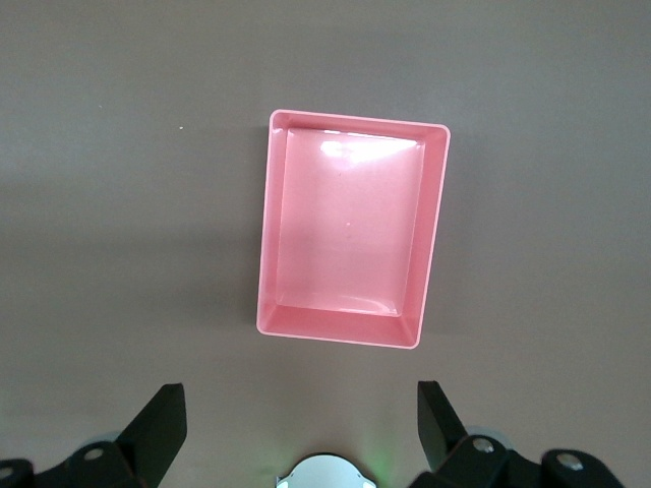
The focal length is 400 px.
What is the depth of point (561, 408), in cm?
69.4
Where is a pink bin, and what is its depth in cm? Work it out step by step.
Position in the image: (356, 182)
Endpoints: (338, 341), (360, 117)
Span in the image = √((360 − 338)² + (341 − 117)²) = 225 px
Real span ≈ 32.3 cm
Distance = focal length × real span ÷ span in the image = 400 × 32.3 ÷ 225 = 57.4 cm
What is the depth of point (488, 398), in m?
0.696
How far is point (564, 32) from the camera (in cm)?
57.4
